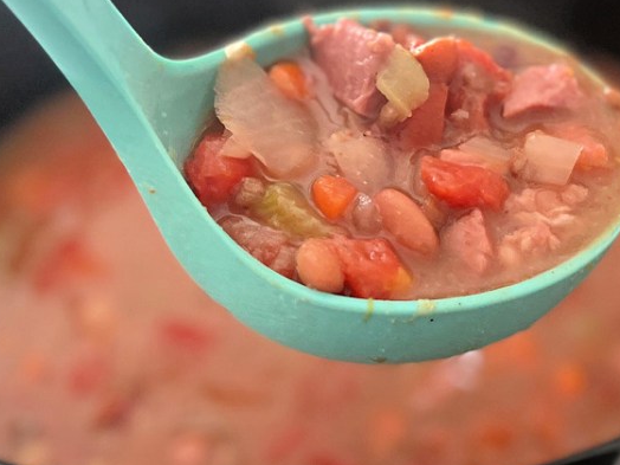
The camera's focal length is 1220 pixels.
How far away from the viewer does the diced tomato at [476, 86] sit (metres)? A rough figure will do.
0.25

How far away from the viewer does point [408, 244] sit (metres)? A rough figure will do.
0.23

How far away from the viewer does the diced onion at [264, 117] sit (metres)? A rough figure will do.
0.24

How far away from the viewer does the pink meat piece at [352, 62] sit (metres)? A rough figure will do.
0.25

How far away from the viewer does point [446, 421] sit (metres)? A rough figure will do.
0.32

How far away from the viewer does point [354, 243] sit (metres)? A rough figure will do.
0.23

